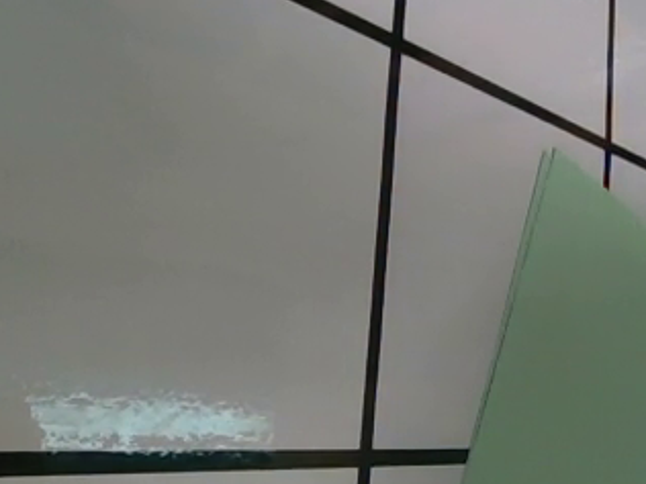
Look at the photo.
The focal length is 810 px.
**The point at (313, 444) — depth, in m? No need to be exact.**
about 0.17 m

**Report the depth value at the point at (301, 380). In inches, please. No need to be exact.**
about 7 in

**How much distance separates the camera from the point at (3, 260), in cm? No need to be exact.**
about 14 cm

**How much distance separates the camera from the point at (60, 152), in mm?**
about 144 mm

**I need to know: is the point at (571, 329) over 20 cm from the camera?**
yes

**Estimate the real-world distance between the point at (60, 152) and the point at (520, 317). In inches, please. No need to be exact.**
about 5 in

